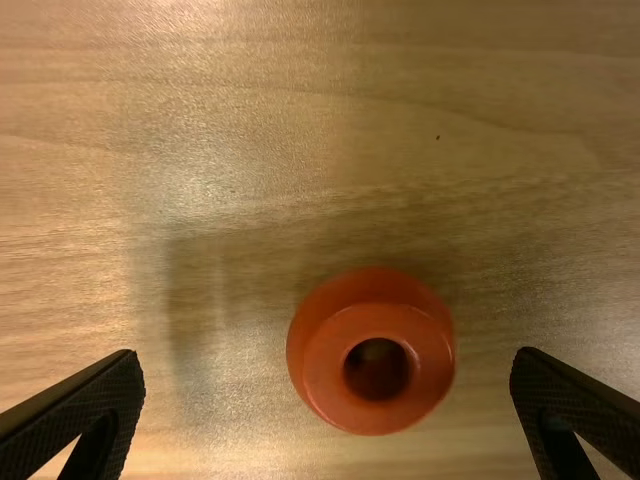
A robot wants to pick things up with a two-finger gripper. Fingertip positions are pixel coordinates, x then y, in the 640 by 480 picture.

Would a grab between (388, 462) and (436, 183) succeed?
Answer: Yes

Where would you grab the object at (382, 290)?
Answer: [[249, 360], [485, 301]]

